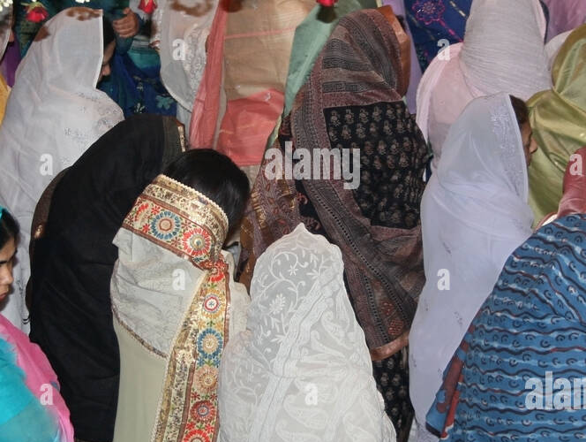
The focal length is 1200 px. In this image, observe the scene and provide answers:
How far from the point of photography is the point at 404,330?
11.0ft

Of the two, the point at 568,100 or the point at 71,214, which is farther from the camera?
the point at 568,100

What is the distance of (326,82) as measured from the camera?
11.3 ft

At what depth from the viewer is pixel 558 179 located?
376 centimetres

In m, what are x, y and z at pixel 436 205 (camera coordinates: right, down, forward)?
(0.39, -0.04, 3.24)

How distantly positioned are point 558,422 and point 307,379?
0.52 m

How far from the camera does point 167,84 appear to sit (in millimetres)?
4498

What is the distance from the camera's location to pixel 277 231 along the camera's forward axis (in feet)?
11.3

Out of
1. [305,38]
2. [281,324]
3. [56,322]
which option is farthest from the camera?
[305,38]

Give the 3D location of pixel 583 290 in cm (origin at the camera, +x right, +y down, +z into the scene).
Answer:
(62, 15, 253)

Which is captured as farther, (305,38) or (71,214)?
(305,38)

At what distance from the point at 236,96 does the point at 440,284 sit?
4.24ft

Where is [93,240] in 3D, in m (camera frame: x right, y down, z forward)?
(-0.50, 0.05, 3.02)

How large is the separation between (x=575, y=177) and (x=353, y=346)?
1169 millimetres

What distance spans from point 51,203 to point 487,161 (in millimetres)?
1176

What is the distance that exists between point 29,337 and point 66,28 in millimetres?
1204

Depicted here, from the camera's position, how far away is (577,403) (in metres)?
2.44

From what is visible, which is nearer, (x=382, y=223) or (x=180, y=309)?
(x=180, y=309)

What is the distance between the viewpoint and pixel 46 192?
3.39m

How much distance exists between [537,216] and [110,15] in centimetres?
188

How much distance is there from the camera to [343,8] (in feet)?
12.7

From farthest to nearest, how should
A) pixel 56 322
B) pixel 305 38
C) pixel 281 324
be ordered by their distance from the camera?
1. pixel 305 38
2. pixel 56 322
3. pixel 281 324

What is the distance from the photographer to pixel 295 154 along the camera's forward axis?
11.2ft
